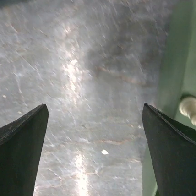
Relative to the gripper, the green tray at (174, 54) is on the right.
